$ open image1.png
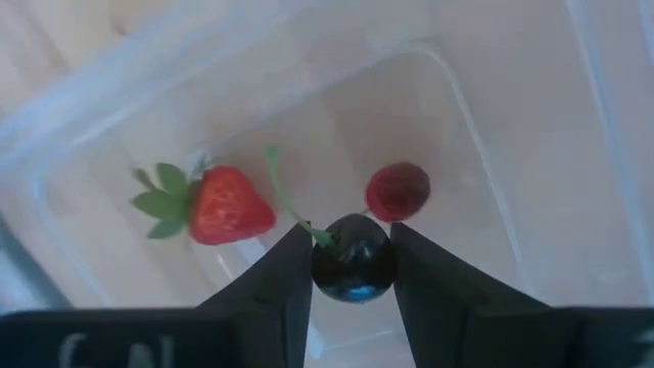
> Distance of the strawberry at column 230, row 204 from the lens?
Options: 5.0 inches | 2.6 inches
5.0 inches
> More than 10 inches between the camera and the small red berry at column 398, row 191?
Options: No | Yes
No
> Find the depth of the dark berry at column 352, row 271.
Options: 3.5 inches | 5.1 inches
3.5 inches
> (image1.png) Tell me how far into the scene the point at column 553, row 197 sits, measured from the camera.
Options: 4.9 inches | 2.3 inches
4.9 inches
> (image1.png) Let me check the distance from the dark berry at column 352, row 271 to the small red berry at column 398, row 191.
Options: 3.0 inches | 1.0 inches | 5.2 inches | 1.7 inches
1.7 inches
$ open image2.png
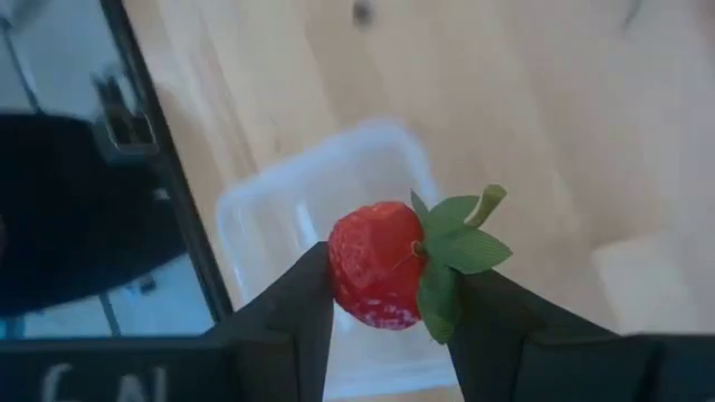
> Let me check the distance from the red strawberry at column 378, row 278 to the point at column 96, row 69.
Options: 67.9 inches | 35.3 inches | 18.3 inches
18.3 inches
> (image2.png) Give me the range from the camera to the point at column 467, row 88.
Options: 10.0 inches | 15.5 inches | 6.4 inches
10.0 inches
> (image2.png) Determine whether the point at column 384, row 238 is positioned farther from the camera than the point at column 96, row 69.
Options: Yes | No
No
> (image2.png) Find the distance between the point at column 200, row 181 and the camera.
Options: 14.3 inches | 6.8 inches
14.3 inches
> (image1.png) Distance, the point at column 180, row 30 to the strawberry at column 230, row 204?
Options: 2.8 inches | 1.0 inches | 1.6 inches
2.8 inches
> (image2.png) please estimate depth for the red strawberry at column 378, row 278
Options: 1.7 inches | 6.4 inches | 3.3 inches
3.3 inches
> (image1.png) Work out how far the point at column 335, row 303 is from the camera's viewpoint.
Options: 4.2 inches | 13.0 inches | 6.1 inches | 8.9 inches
6.1 inches
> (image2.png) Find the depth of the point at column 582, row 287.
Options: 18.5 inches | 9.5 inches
9.5 inches
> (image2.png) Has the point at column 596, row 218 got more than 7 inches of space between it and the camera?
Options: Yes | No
Yes
